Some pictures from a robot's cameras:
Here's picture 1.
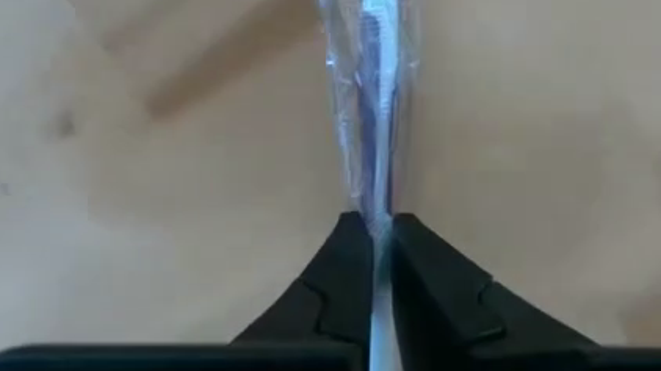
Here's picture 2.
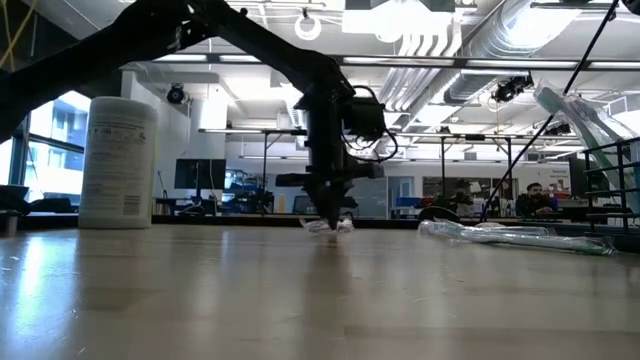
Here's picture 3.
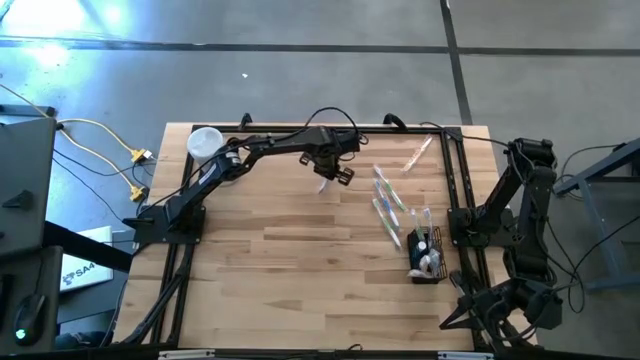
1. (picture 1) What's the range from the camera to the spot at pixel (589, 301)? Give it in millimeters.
121
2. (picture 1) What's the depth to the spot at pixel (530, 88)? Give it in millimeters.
102
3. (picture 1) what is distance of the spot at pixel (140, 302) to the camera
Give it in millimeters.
114
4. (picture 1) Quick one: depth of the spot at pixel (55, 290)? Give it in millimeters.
112
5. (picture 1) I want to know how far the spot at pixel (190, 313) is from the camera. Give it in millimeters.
115
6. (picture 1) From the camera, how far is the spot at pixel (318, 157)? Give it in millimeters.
105
